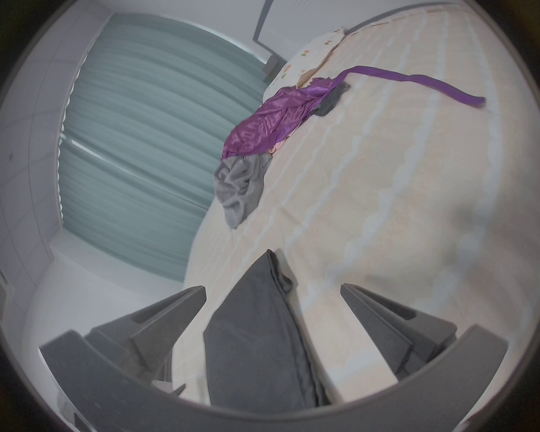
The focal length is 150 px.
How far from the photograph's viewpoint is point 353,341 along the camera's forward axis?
0.083 meters

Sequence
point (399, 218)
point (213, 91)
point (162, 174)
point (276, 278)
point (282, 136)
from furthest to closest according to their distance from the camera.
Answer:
point (162, 174), point (213, 91), point (282, 136), point (276, 278), point (399, 218)

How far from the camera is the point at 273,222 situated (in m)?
0.254

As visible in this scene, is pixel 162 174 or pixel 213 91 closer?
pixel 213 91

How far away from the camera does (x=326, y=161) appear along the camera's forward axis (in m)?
0.199

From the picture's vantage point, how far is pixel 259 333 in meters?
0.150

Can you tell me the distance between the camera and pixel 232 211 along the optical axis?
1.255 ft

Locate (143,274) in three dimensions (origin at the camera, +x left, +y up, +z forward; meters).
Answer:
(2.116, -0.978, 1.865)

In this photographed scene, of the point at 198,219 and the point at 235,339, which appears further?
the point at 198,219

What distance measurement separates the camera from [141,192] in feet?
4.452

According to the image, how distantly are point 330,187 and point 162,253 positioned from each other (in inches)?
96.47

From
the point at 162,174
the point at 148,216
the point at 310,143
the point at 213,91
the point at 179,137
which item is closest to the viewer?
the point at 310,143

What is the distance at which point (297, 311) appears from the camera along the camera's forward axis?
0.141 metres

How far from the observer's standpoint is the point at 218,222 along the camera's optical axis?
67.5 cm

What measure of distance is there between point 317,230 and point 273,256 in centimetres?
7.5

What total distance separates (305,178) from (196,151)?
1.490 meters

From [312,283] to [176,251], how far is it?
2.296 meters

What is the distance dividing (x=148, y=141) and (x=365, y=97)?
5.841 feet

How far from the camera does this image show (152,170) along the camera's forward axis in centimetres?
128.2

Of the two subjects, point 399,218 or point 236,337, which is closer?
point 399,218

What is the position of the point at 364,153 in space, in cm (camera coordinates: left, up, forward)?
(-11.1, 7.3, 14.5)

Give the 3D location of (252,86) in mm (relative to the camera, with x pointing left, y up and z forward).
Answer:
(170, 1252, 1120)

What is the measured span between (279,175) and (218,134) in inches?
52.58
